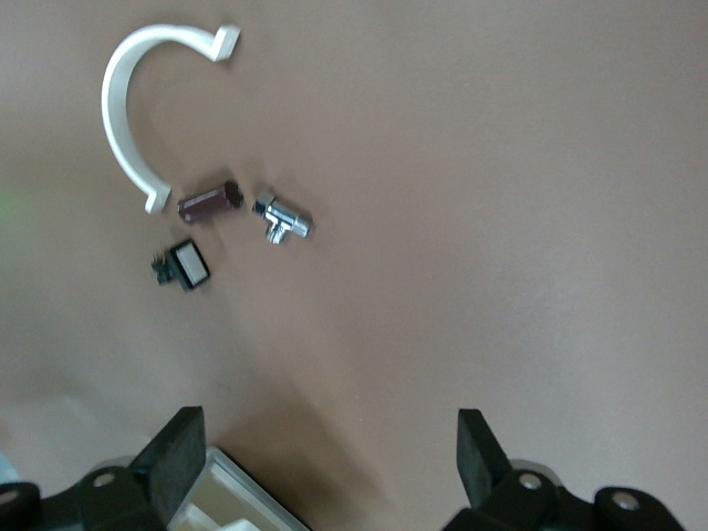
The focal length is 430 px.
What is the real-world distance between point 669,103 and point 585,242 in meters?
0.122

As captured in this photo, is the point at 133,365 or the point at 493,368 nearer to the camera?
the point at 493,368

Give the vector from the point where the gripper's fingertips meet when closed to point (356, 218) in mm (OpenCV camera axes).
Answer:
(10, -113, 255)

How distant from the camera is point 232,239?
0.462 meters

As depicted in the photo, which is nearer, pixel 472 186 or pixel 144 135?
pixel 472 186

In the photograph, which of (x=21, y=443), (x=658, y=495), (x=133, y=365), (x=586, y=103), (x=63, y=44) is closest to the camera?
(x=586, y=103)

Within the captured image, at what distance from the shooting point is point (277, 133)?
403 millimetres

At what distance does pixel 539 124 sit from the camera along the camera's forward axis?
0.349 meters

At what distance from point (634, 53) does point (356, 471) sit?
53.8 centimetres

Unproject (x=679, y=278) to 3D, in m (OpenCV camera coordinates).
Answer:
(0.284, 0.007, 0.374)

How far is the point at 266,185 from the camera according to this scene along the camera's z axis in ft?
1.400

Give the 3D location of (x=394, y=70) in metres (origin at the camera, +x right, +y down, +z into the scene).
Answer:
(0.031, -0.167, 0.358)

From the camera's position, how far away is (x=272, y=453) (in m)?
0.589

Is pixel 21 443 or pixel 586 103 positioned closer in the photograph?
pixel 586 103

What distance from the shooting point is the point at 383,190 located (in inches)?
15.84

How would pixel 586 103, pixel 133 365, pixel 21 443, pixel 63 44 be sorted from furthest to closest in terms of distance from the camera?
pixel 21 443 > pixel 133 365 > pixel 63 44 > pixel 586 103

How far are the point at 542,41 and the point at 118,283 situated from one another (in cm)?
51.6

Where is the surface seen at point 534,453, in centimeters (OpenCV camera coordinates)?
(20.3, 21.0, 48.8)

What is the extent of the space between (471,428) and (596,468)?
1.481ft

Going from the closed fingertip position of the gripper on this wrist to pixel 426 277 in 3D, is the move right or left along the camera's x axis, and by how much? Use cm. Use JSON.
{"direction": "right", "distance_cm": 7.9}

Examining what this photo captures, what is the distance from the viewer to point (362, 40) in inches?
13.93

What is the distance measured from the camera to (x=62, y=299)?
1.832ft

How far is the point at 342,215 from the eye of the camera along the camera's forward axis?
0.422m

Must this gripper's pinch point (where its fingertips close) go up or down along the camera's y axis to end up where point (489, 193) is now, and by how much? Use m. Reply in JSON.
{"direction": "up", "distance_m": 0.131}

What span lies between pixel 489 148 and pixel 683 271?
20.1 cm

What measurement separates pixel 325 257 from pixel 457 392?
0.210 meters

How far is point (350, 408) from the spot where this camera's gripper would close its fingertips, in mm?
374
